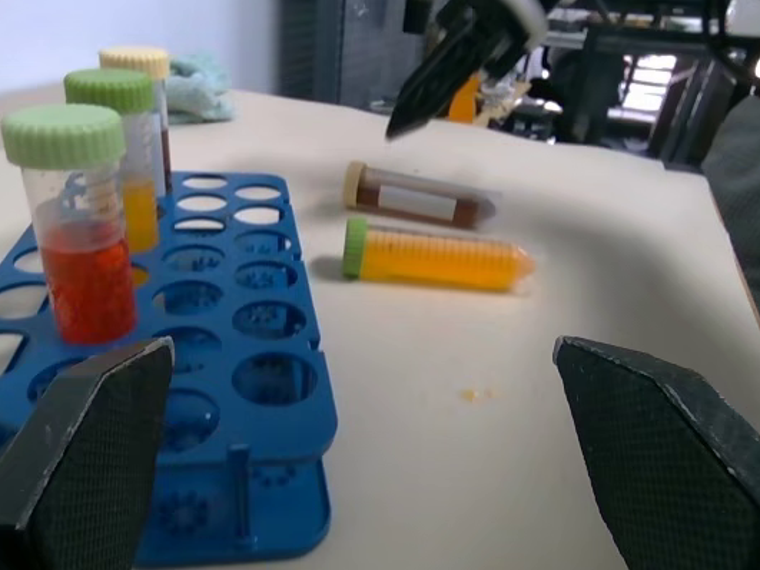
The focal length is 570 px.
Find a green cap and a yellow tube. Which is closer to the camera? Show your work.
Green cap: at (46, 138), depth ≈ 15.8 cm
Yellow tube: at (384, 255), depth ≈ 33.7 cm
Comparison: 15.8 < 33.7
Closer: green cap
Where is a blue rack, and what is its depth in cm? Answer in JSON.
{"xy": [241, 491], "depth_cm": 16.6}
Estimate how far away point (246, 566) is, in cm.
17.7
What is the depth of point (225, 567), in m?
0.176
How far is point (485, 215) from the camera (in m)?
0.411
